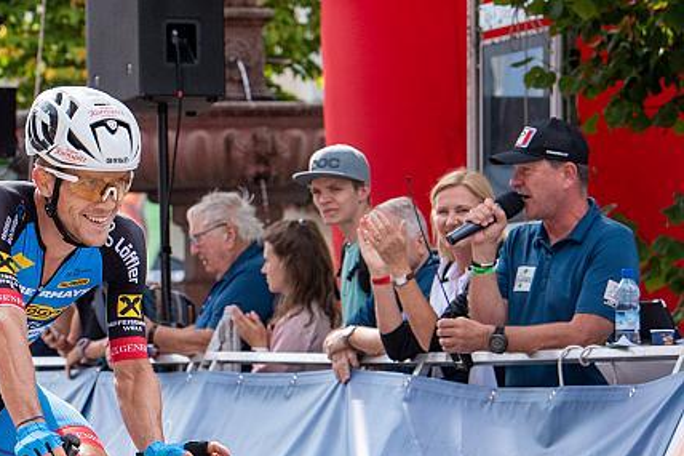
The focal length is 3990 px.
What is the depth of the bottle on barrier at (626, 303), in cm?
1407.8
